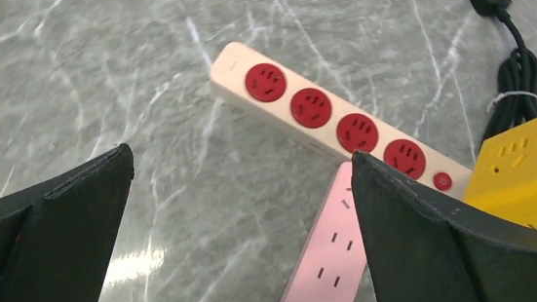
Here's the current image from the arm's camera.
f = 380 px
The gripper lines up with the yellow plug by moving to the right.
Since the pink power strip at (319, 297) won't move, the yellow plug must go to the left in the image to meet it.
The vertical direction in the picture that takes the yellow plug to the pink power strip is down.
